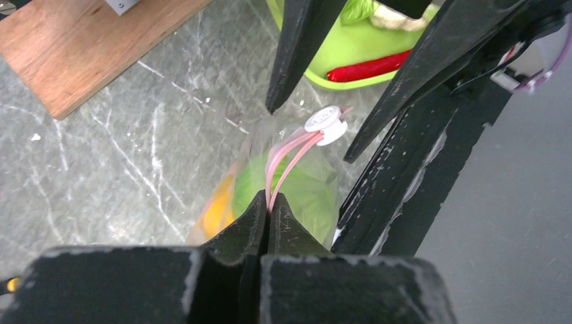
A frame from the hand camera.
the red chili near (374, 67) offset left or right of the gripper:
Right by 5 in.
forward gripper travel left to the red chili near (374, 67):
12 in.
